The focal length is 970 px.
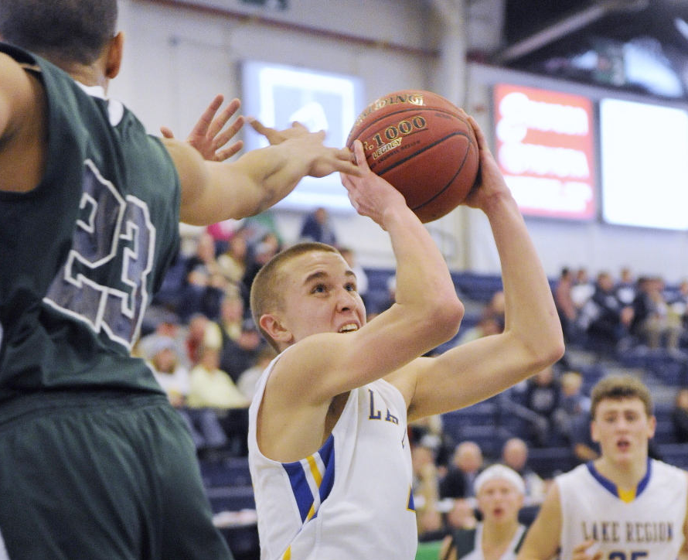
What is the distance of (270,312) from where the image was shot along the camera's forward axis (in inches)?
118

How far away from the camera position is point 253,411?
8.81 feet

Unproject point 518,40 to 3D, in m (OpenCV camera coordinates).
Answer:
(3.18, -4.36, 17.69)

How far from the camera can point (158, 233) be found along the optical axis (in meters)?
1.93

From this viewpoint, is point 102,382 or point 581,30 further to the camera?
point 581,30

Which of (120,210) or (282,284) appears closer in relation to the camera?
(120,210)

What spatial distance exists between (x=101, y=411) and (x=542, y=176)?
16.8 m

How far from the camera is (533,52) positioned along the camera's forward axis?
1811cm

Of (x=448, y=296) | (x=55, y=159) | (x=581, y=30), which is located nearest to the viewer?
(x=55, y=159)

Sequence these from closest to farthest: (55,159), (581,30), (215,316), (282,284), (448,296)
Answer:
1. (55,159)
2. (448,296)
3. (282,284)
4. (215,316)
5. (581,30)

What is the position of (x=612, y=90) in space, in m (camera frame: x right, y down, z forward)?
(5.36, -3.77, 19.41)

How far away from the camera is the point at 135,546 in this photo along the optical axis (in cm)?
170

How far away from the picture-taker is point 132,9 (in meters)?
14.3

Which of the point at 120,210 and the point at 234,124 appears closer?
the point at 120,210

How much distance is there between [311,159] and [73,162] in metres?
0.90

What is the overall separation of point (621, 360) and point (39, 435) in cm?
1538

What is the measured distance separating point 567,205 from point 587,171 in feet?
2.77

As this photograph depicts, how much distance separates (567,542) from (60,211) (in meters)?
3.73

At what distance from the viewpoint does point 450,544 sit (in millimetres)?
5863

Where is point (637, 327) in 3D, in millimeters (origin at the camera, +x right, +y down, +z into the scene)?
(4962, 804, 16490)

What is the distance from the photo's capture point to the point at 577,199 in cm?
1835

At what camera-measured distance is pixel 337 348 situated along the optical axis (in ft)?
8.16

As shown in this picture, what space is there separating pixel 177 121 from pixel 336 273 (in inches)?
482
